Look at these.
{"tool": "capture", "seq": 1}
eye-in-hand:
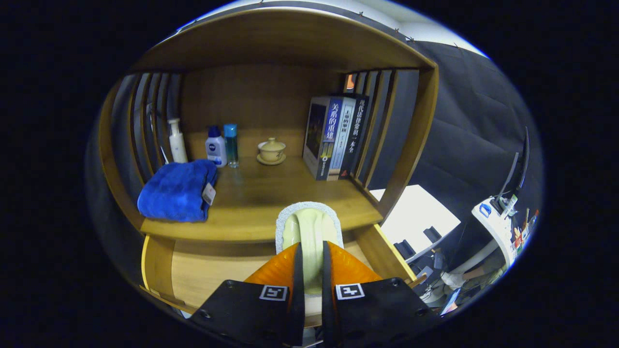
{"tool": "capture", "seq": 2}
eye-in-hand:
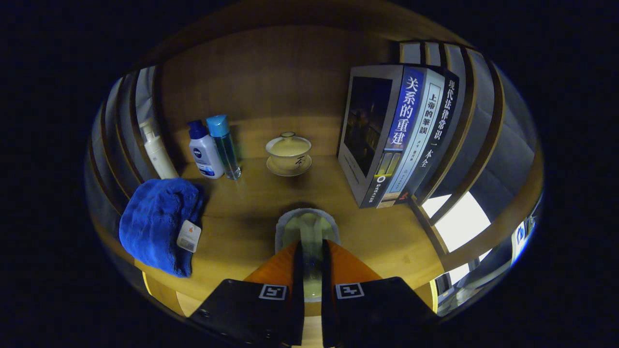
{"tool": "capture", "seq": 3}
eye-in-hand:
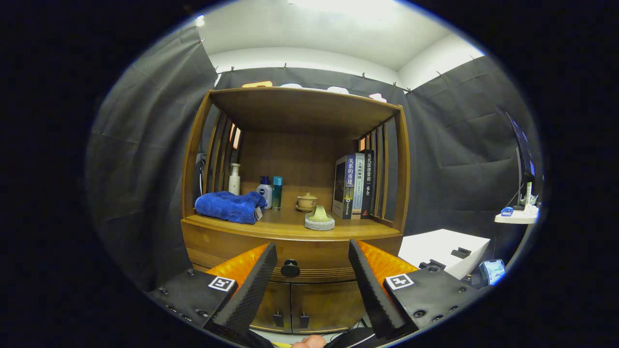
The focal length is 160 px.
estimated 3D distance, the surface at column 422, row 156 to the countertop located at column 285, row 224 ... 127.0 cm
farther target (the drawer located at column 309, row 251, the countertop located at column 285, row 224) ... the countertop
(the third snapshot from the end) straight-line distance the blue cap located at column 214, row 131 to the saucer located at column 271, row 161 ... 20.5 cm
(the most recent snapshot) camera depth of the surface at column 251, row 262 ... 10.2 cm
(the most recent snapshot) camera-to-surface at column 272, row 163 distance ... 69.0 cm
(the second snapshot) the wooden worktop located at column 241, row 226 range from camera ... 21.3 cm
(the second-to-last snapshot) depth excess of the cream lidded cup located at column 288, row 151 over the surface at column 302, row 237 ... 13.7 cm
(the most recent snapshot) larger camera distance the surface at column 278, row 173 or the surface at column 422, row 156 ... the surface at column 422, row 156
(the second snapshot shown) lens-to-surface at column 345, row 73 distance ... 24.1 cm
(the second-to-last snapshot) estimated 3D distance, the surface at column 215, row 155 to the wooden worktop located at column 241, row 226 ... 16.8 cm
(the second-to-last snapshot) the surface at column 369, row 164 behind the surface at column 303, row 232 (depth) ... 7.8 cm
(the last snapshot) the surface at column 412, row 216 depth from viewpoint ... 109.2 cm
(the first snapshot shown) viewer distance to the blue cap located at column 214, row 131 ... 36.7 cm
